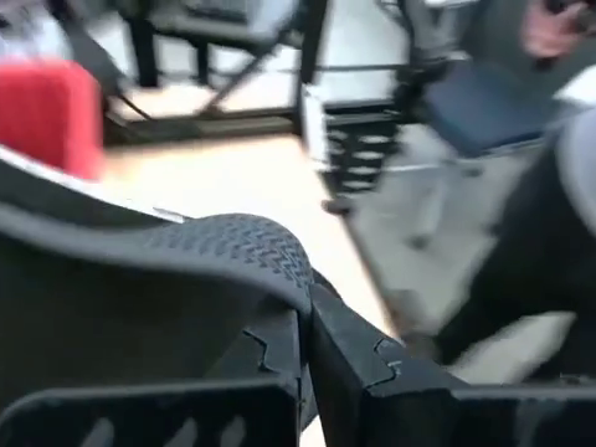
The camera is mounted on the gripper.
Operator: Would the spot at x=472, y=107 be more than 7 feet from the camera in this shot?
Robot: no
Operator: What's the depth to the spot at x=287, y=299? Tell me briefly.
Robot: The camera is separated from the spot at x=287, y=299 by 0.3 feet.
Operator: What's the distance between the spot at x=472, y=107 and the spot at x=37, y=114? Tell me briefly.
Robot: The spot at x=472, y=107 and the spot at x=37, y=114 are 4.9 feet apart.
Operator: What depth does the camera see the spot at x=384, y=25 at? Tell me briefly.
Robot: Relative to the camera, the spot at x=384, y=25 sits at a depth of 11.3 feet.
Operator: In the actual world, the spot at x=287, y=299 is how far from the spot at x=482, y=378? Tell me briefly.
Robot: Measured in 3D, the distance from the spot at x=287, y=299 to the spot at x=482, y=378 is 5.1 feet.
Operator: What distance is the spot at x=37, y=114 from the camera at? Tell me briefly.
Robot: In camera coordinates, the spot at x=37, y=114 has a depth of 1.6 feet.
